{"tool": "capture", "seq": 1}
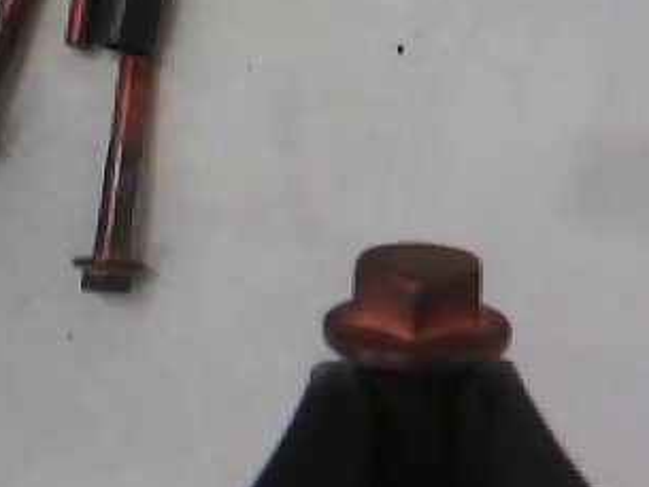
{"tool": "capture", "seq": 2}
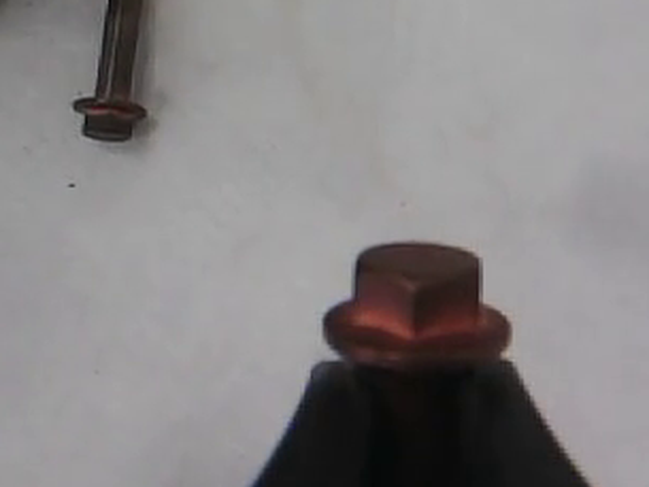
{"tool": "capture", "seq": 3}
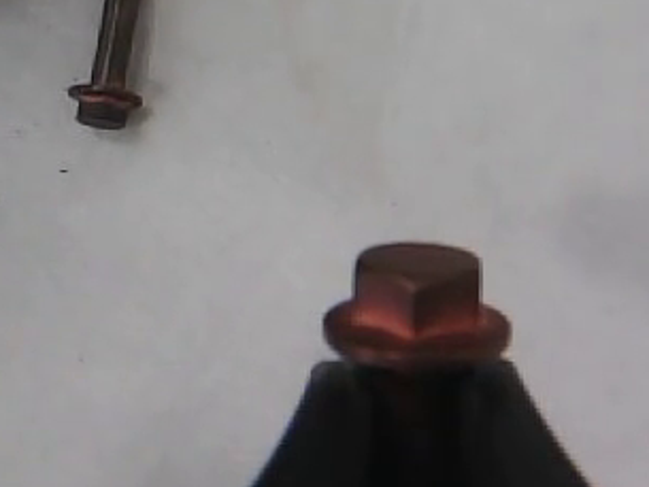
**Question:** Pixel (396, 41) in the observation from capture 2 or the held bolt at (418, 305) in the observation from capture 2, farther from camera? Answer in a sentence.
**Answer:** Depth comparison of pixel (396, 41) in the observation from capture 2 and the held bolt at (418, 305) in the observation from capture 2: the farther is pixel (396, 41) in the observation from capture 2.

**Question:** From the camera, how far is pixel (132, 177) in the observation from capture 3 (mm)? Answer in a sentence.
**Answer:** Seen from the camera, pixel (132, 177) in the observation from capture 3 lies at a depth of 316 millimetres.

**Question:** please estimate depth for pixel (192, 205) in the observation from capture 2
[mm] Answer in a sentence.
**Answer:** Relative to the camera, pixel (192, 205) in the observation from capture 2 sits at a depth of 315 millimetres.

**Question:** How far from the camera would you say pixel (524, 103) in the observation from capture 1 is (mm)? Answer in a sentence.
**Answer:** In camera coordinates, pixel (524, 103) in the observation from capture 1 has a depth of 316 millimetres.

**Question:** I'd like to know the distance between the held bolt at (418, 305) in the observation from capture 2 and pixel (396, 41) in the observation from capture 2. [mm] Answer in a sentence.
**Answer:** The held bolt at (418, 305) in the observation from capture 2 and pixel (396, 41) in the observation from capture 2 are 216 millimetres apart.

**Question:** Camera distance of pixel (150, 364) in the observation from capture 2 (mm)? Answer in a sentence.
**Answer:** The camera sees pixel (150, 364) in the observation from capture 2 at a depth of 315 millimetres.

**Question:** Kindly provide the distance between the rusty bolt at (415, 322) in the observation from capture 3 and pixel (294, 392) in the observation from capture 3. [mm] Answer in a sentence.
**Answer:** The distance from the rusty bolt at (415, 322) in the observation from capture 3 to pixel (294, 392) in the observation from capture 3 is 208 millimetres.

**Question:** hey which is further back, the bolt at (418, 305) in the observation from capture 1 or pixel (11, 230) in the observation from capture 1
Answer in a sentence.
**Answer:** For the bolt at (418, 305) in the observation from capture 1 versus pixel (11, 230) in the observation from capture 1, the deeper object is pixel (11, 230) in the observation from capture 1.

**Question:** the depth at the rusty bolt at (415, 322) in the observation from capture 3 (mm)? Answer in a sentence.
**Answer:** Measured from the camera, the rusty bolt at (415, 322) in the observation from capture 3 is 104 millimetres away.

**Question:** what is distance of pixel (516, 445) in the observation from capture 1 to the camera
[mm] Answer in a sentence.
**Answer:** Along the camera's viewing axis, pixel (516, 445) in the observation from capture 1 is 98 millimetres out.

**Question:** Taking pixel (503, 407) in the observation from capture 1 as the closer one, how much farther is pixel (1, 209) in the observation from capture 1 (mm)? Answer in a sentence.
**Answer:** Pixel (1, 209) in the observation from capture 1 is farther from the camera than pixel (503, 407) in the observation from capture 1 by 230 millimetres.

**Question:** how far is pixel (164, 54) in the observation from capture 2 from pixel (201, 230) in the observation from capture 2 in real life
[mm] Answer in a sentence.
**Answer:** The distance of pixel (201, 230) in the observation from capture 2 from pixel (164, 54) in the observation from capture 2 is about 55 millimetres.

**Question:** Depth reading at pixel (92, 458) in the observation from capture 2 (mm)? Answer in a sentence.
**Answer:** From the lens, pixel (92, 458) in the observation from capture 2 is about 316 millimetres away.

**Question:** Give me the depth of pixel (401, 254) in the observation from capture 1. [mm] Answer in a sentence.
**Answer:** Pixel (401, 254) in the observation from capture 1 has a depth from the camera of 109 millimetres.

